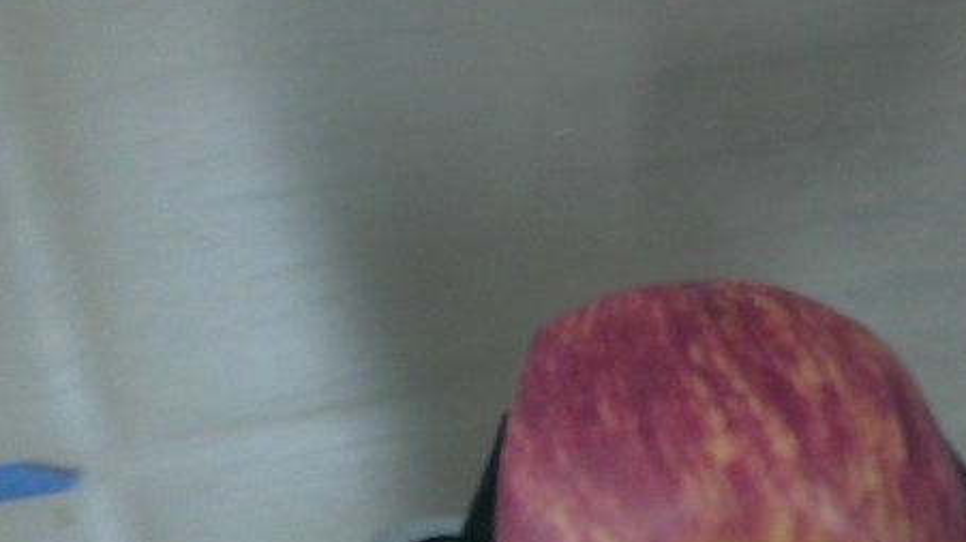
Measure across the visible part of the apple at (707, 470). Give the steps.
True size ~ 5.1 cm
Endpoints: (500, 470), (958, 470)
Size in pixels = 958 - 500 = 458 px
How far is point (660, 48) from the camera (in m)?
0.198
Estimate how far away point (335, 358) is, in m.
0.211
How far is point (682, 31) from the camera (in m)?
0.198
